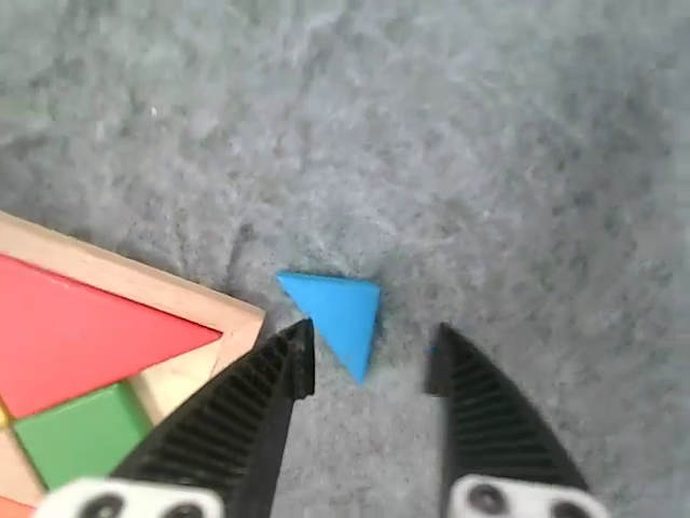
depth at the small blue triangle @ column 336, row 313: 16.4 cm
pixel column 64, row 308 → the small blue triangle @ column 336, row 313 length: 8.5 cm
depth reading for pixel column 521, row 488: 7.5 cm
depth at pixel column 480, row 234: 17.3 cm
